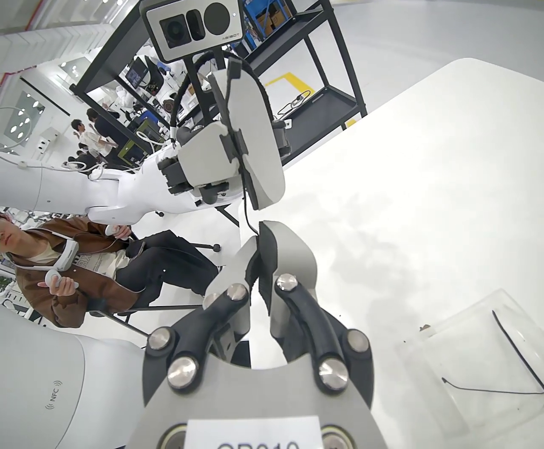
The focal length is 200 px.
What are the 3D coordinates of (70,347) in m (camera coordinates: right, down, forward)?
(-0.325, 0.213, 0.313)

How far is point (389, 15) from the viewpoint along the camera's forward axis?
181.0 cm

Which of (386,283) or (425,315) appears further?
(386,283)

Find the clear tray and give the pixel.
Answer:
(429,340)

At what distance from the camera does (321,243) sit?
1.143 ft

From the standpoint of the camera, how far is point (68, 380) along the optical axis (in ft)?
0.900

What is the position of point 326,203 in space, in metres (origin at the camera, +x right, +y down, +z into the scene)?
(0.110, -0.026, 0.384)

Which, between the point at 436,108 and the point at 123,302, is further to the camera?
the point at 123,302

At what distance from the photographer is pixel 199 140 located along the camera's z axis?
9.7 cm

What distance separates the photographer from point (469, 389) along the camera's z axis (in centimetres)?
16.8

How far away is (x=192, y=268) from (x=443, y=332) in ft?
3.011

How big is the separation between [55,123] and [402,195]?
4.711 m

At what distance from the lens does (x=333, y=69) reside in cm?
172.6

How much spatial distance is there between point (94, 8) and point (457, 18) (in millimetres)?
4781

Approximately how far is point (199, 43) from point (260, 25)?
3328mm

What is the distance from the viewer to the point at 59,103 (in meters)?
2.926

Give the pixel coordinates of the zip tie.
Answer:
(246, 214)

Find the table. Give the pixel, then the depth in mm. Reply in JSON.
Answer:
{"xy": [425, 170], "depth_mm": 305}

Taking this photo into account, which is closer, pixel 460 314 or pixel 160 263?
pixel 460 314

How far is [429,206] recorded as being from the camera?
27.7 cm
